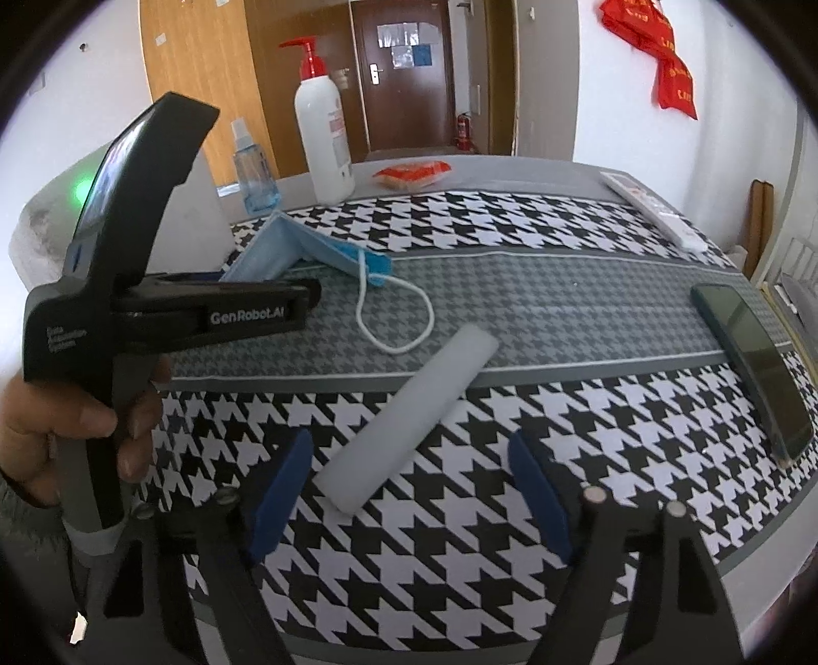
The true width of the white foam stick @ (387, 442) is 2.1 cm.
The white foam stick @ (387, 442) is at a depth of 12.3 cm.
